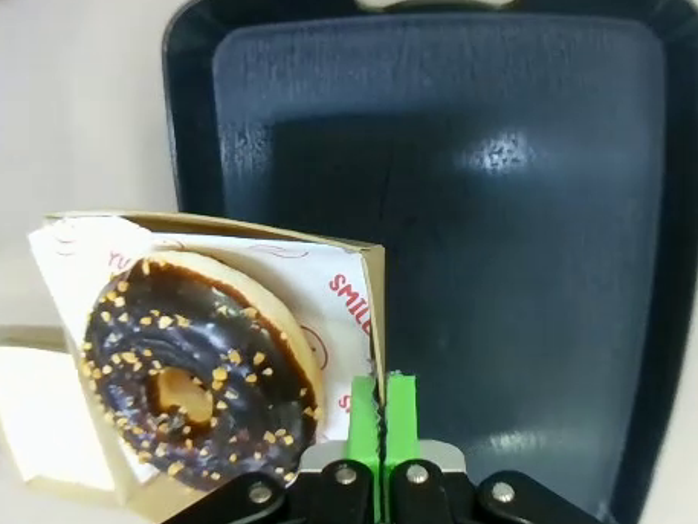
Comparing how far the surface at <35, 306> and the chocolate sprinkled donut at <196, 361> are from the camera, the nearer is the chocolate sprinkled donut at <196, 361>.
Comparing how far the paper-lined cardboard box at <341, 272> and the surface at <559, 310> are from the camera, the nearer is the paper-lined cardboard box at <341, 272>.
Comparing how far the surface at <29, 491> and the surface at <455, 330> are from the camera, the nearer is the surface at <455, 330>.
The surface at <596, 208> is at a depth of 0.282 m.
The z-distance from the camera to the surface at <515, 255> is 0.297 m.
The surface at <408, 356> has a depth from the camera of 0.327 m.
